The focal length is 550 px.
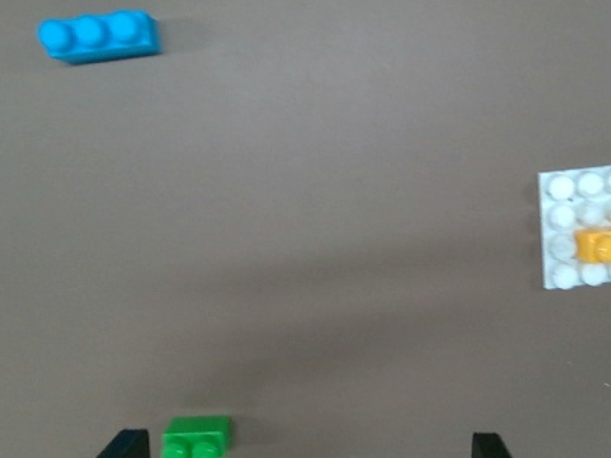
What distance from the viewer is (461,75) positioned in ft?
1.797

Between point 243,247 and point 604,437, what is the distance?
1.538 feet

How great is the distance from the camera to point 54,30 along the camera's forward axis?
0.508 m

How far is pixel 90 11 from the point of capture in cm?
55.3

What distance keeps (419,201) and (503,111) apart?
0.127 m

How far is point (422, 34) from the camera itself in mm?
543

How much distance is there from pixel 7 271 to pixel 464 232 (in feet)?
1.595

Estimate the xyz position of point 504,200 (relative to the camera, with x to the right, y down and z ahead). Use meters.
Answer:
(0.212, -0.031, 0.565)

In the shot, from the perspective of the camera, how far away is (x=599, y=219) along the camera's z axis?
21.40 inches

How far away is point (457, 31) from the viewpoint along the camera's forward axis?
1.775 ft

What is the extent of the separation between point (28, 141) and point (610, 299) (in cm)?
64.2

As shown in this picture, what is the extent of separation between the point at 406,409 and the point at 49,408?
15.63 inches

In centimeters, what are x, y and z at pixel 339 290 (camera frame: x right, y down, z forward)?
(3.7, 6.6, 58.5)

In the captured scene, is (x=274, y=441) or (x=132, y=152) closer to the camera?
(x=132, y=152)

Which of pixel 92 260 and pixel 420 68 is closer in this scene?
pixel 420 68

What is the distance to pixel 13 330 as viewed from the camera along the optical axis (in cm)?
60.7

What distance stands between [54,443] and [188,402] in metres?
0.160

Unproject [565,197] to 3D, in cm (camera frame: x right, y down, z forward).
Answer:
(26.9, -3.3, 54.3)

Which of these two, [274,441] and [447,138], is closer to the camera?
[447,138]

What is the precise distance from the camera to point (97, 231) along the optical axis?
586mm

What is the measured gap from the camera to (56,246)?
591 mm
